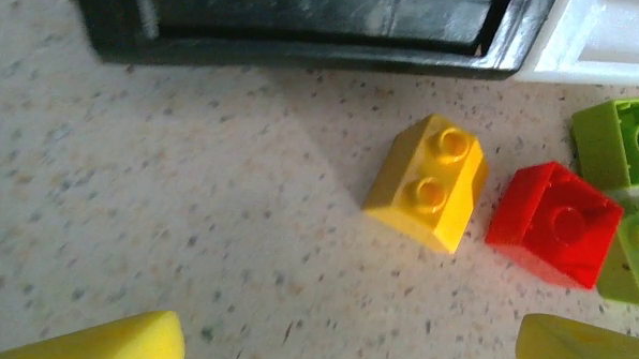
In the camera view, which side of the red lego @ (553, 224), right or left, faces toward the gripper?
Left
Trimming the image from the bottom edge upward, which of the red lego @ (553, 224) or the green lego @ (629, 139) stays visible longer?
The green lego
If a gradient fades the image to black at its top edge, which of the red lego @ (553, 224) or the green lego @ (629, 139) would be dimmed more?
The green lego
